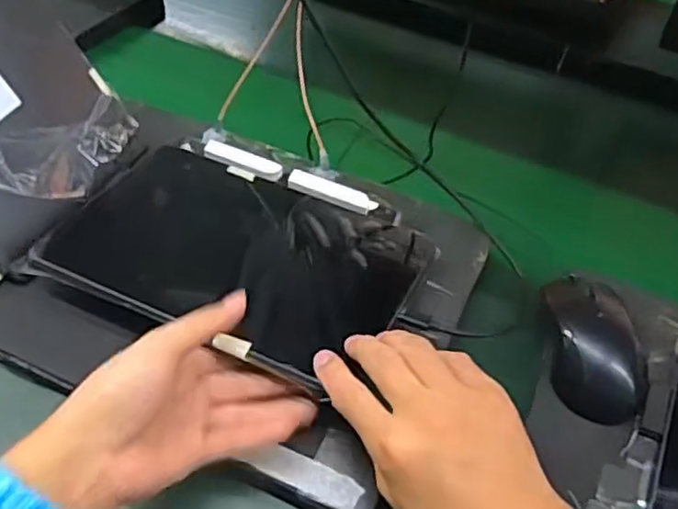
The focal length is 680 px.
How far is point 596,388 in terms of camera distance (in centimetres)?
45.7

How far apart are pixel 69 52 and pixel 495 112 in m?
0.49

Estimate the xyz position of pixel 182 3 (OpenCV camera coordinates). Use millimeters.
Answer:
(-191, -306, 833)

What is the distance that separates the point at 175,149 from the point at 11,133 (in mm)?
136

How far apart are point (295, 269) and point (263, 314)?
4.7 cm

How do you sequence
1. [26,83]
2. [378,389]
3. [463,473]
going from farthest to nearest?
[26,83]
[378,389]
[463,473]

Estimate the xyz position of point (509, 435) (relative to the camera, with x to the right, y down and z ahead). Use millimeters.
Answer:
(91, 97, 367)

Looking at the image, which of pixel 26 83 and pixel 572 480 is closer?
pixel 572 480

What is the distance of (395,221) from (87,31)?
413 mm

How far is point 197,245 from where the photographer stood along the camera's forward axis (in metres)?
0.51

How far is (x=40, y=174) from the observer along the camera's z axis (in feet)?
1.70

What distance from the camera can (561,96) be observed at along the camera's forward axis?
796 millimetres

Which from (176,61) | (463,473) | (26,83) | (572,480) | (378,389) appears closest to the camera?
(463,473)

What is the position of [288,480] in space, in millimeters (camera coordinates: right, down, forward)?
(-32, 143, 436)

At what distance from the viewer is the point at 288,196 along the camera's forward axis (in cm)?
55.7

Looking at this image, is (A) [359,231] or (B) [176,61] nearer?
(A) [359,231]

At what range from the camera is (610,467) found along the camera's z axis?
447 millimetres

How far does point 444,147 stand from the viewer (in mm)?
810

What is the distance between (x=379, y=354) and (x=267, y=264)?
0.13 metres

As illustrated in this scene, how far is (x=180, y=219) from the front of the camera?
1.737 feet

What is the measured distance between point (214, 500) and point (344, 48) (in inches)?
21.39

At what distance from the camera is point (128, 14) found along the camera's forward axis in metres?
0.77

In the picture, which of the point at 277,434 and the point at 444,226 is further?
the point at 444,226
